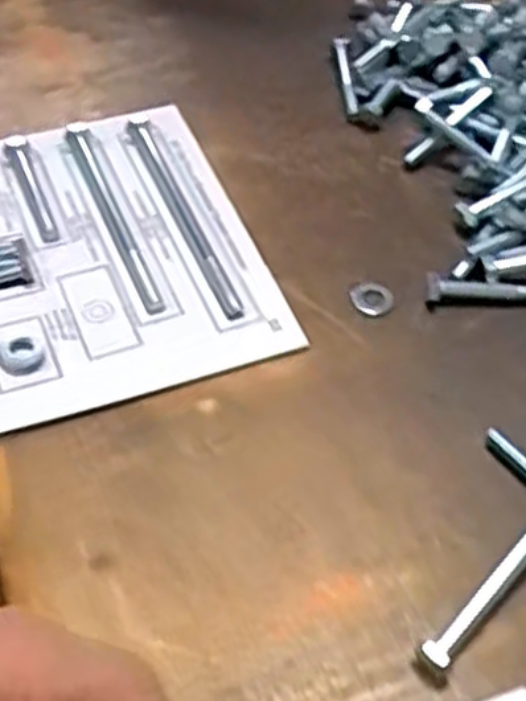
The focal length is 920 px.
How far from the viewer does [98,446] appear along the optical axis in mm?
458

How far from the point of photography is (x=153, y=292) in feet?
1.708

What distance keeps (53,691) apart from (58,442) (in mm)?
194

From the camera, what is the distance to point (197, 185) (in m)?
0.588

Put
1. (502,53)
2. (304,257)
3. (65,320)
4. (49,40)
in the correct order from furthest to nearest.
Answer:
(49,40) > (502,53) > (304,257) > (65,320)

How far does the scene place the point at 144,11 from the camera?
2.390 feet

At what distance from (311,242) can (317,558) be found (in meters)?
0.219

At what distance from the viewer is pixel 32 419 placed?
46.4cm

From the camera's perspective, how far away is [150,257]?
0.537 m

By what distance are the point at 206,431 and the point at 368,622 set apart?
0.128 metres

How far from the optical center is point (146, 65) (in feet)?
2.205

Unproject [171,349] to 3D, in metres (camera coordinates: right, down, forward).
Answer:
(-0.050, 0.000, 0.497)

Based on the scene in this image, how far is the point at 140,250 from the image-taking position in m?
0.539

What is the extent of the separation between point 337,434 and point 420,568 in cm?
8.2

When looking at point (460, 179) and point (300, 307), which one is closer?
point (300, 307)

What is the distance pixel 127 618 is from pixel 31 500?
0.078 m

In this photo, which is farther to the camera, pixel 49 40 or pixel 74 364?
pixel 49 40

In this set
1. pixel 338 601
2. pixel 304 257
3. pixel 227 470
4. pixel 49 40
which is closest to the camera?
pixel 338 601

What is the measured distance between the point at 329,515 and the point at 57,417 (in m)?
0.146

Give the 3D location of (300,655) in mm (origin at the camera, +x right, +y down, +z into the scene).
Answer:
(16, 131, 392)

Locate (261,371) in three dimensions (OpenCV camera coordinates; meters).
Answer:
(-0.001, 0.011, 0.494)

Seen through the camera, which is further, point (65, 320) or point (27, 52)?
point (27, 52)

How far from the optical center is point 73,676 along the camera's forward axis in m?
0.281
